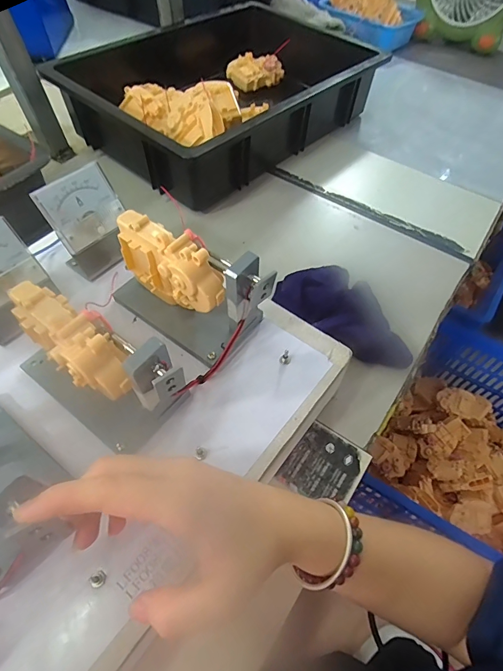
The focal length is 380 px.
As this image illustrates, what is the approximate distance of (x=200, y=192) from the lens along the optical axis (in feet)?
1.636

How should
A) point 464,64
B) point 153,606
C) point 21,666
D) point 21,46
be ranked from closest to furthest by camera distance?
point 153,606
point 21,666
point 21,46
point 464,64

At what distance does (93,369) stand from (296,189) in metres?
0.433

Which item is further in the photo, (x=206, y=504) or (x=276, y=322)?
(x=276, y=322)

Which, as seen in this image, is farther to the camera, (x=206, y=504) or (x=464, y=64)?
(x=464, y=64)

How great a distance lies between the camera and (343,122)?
0.653m

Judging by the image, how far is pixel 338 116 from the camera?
25.47 inches

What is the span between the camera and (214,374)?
31.5 centimetres

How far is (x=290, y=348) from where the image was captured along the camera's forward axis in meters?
0.334

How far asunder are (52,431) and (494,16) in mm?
1194

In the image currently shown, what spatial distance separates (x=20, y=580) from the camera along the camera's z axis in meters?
0.233

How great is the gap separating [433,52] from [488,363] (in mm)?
741

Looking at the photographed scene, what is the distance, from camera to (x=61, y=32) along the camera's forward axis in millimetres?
814

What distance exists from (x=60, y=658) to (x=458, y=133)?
0.887 m

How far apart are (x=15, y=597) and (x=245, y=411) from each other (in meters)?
0.186

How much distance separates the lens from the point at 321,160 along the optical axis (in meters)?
0.600

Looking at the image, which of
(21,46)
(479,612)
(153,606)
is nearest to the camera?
(153,606)

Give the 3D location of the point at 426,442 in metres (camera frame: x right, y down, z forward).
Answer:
(0.421, 0.257, 0.900)

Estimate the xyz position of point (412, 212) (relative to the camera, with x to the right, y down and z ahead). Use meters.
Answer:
(0.256, -0.193, 0.610)

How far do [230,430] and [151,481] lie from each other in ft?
0.353

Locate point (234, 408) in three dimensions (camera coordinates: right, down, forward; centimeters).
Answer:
(-1.3, 5.9, 30.3)

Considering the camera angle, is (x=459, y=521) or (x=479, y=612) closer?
(x=479, y=612)

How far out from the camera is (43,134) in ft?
1.894
